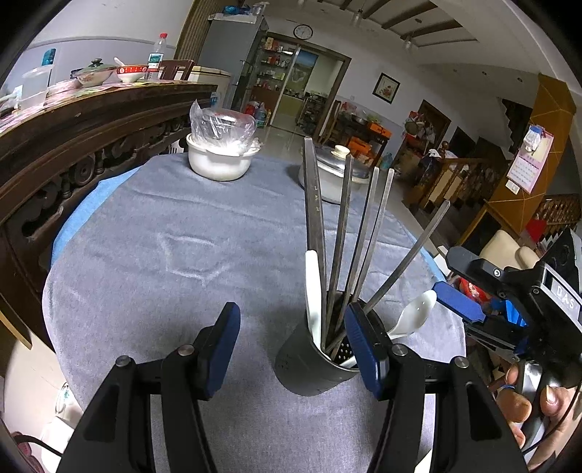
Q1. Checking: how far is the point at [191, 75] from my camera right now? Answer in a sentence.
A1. I'd estimate 1124 mm.

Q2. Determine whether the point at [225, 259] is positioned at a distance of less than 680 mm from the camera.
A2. yes

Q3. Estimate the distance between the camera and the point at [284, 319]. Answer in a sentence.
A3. It's roughly 294 mm from the lens.

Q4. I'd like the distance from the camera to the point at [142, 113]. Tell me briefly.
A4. Looks like 356 mm.

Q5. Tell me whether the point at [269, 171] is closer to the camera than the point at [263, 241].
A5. no

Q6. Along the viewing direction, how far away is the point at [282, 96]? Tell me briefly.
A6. Estimated at 4198 mm.

